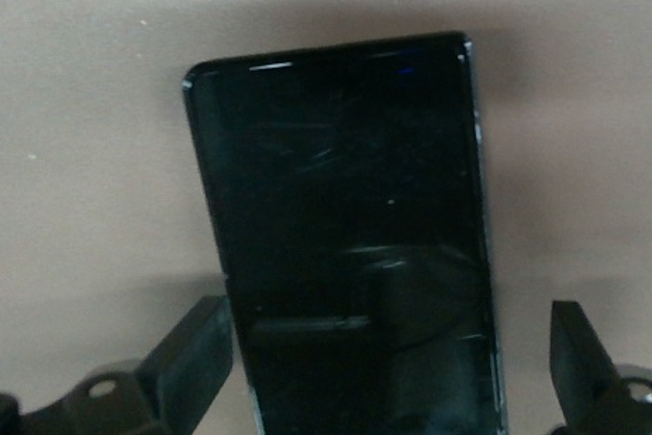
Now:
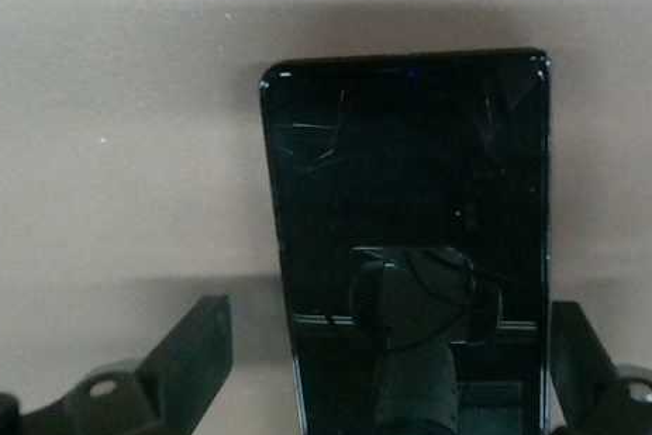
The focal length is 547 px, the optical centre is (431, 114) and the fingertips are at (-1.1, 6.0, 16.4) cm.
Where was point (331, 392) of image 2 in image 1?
[283, 387]
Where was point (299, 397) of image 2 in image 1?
[252, 395]
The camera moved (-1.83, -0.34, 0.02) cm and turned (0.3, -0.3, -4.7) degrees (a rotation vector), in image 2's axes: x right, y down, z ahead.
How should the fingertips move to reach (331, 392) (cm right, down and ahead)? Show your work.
In image 1: (283, 387)
Lens distortion: small
With the camera's turn undone = (283, 387) rotated by (-0.3, 0.3, 4.7) degrees = (264, 377)
Disparity in x = 264 - 331 = -67 px
Pixels from centre = 264 - 431 = -167 px
Depth = (focal length * move right - pixels from centre * move ahead) / disparity = (547 * (-1.83) - (-167) * 0.02) / (-67) = (-1001.01 - (-3.34)) / (-67) = -997.67 / (-67) = 14.9 cm
Right of the camera = (x - centre x) * depth / focal length = (331 - 431) * 14.9 / 547 = -2.7 cm
Down from the camera = (y - centre y) * depth / focal length = (392 - 114) * 14.9 / 547 = 7.6 cm
From the fingertips = (right, down, depth) - fingertips = (-2.7, 7.6, 14.9) - (-1.1, 6.0, 16.4) = (-1.6, 1.6, -1.5) cm
If I closed now, would that point be between the fingertips? maybe
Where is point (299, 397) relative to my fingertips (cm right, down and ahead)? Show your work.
In image 1: (252, 395)
Lens distortion: small
With the camera's turn undone = (252, 395) rotated by (-0.3, 0.3, 4.7) degrees = (232, 383)
Disparity in x = 232 - 299 = -67 px
Pixels from centre = 232 - 431 = -199 px
Depth = (focal length * move right - pixels from centre * move ahead) / disparity = (547 * (-1.83) - (-199) * 0.02) / (-67) = (-1001.01 - (-3.98)) / (-67) = -997.03 / (-67) = 14.9 cm
Right of the camera = (x - centre x) * depth / focal length = (299 - 431) * 14.9 / 547 = -3.6 cm
Down from the camera = (y - centre y) * depth / focal length = (397 - 114) * 14.9 / 547 = 7.7 cm
From the fingertips = (right, down, depth) - fingertips = (-3.6, 7.7, 14.9) - (-1.1, 6.0, 16.4) = (-2.5, 1.7, -1.5) cm
If I closed now, would that point be between the fingertips? maybe
